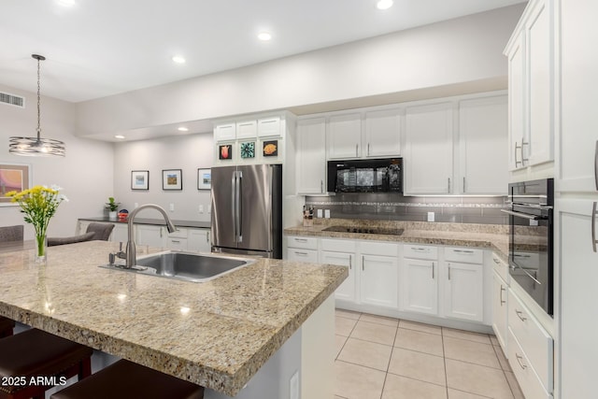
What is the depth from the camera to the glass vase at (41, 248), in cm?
175.0
